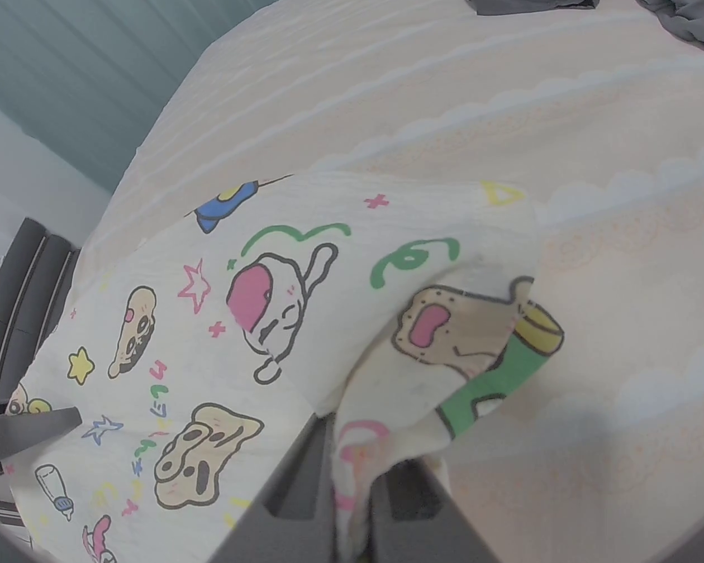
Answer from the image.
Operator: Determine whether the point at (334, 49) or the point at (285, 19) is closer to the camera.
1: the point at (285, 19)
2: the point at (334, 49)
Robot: 2
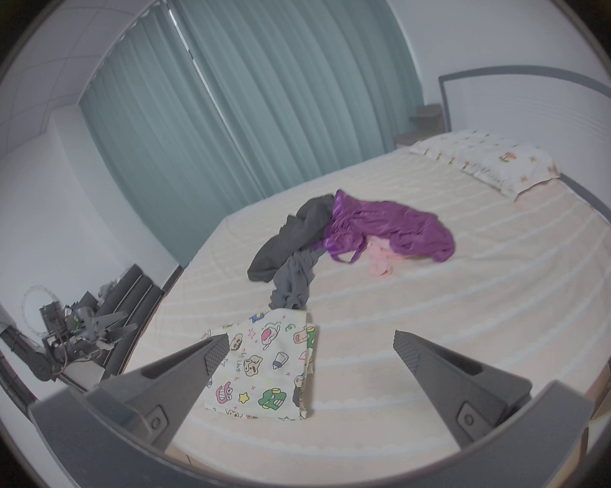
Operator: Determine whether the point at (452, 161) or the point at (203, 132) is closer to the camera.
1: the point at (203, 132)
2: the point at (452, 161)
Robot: 2
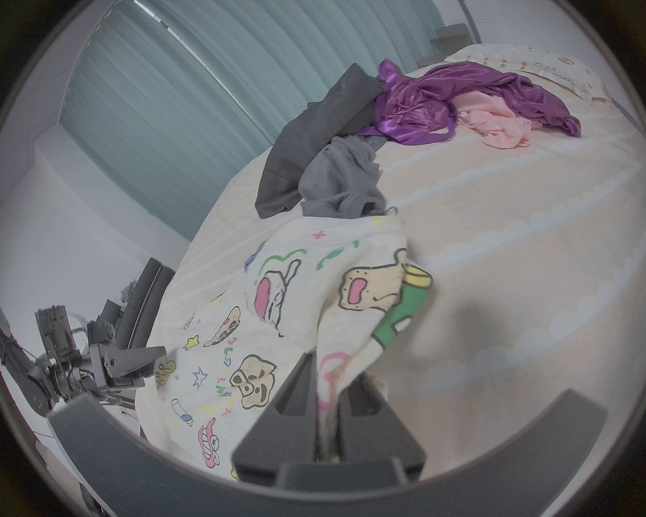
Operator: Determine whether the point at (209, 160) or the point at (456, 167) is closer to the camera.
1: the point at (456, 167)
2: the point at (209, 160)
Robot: 1
